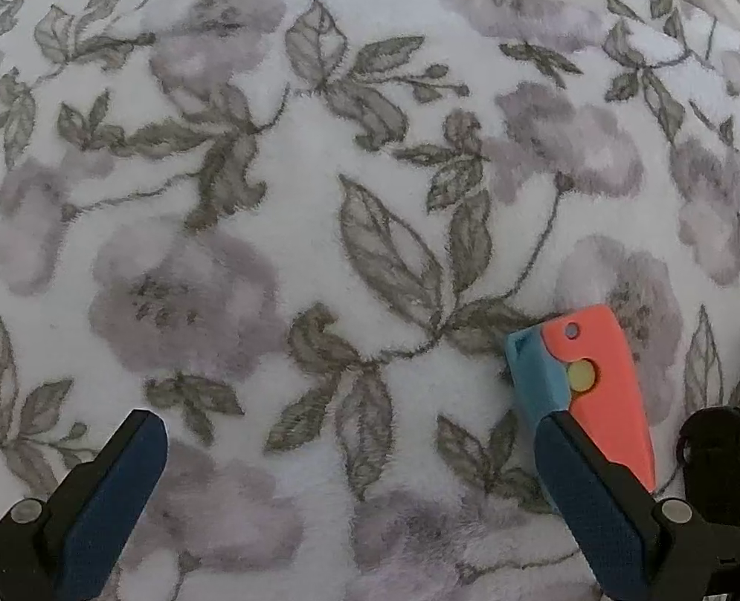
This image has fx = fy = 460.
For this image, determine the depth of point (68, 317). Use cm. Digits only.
14.9

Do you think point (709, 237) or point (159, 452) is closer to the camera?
point (159, 452)

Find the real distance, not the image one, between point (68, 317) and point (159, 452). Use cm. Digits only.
8.3

